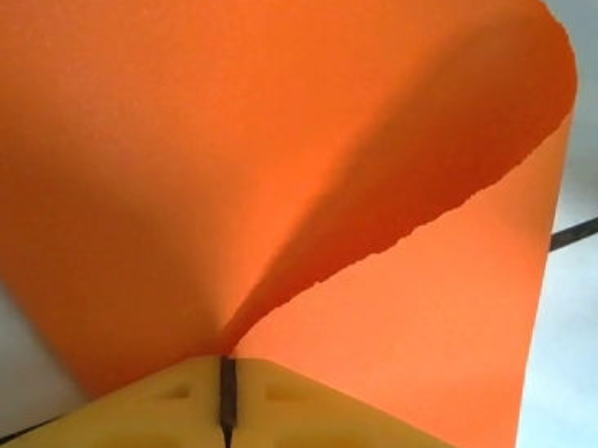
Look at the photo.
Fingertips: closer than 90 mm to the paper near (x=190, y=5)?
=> Yes.
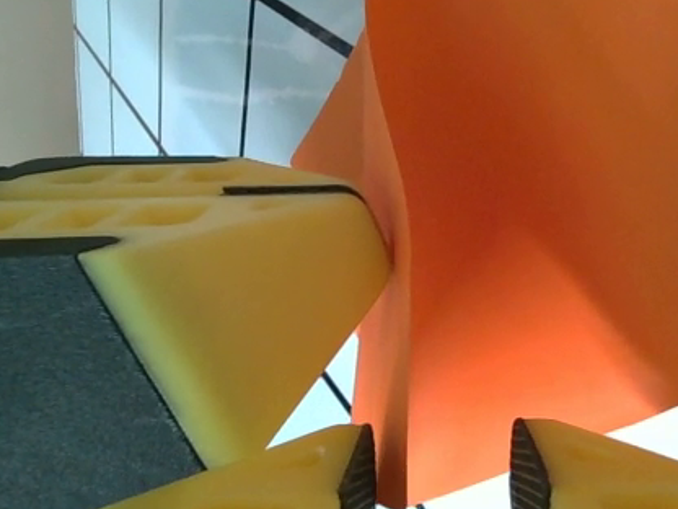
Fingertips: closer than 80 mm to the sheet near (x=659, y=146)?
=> Yes.
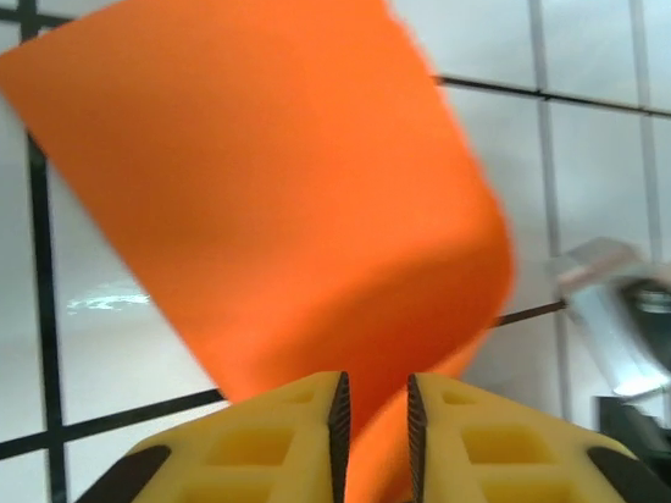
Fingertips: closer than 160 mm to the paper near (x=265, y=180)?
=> Yes.
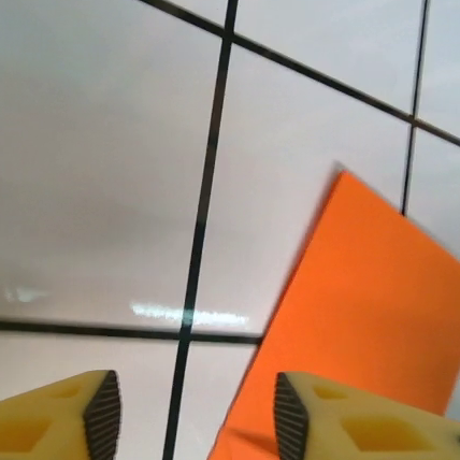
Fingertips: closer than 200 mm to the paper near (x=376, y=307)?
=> Yes.
